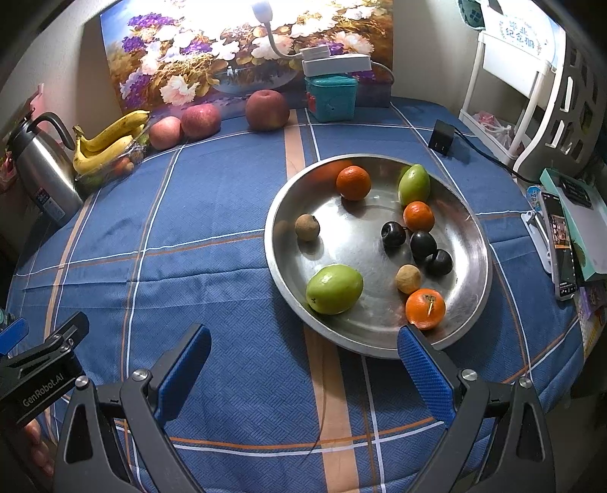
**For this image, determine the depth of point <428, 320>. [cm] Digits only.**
16.6

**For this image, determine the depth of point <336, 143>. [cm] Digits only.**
32.3

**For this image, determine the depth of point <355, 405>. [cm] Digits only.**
16.0

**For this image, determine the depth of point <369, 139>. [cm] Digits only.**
32.8

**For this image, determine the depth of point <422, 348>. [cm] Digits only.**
8.5

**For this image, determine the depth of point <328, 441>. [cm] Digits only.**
14.5

